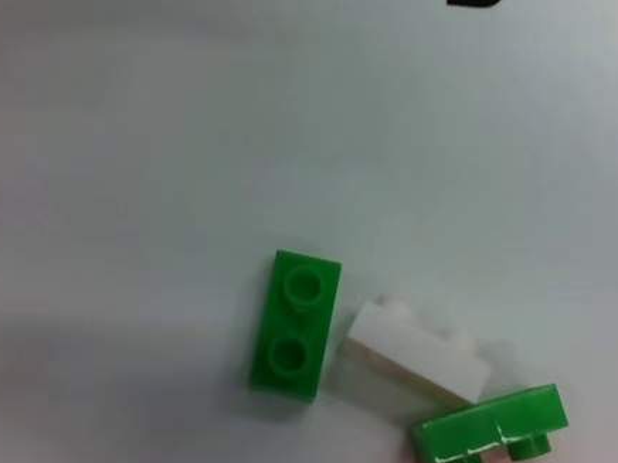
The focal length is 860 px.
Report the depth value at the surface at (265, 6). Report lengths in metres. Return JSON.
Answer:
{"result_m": 0.217}
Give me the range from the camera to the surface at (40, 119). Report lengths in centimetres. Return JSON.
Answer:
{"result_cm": 20.5}
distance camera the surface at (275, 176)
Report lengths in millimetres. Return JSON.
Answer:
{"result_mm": 207}
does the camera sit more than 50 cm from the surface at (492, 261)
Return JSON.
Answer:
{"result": false}
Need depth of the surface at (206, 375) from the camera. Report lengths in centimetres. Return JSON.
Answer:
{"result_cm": 19.5}
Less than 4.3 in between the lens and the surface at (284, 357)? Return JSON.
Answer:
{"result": false}
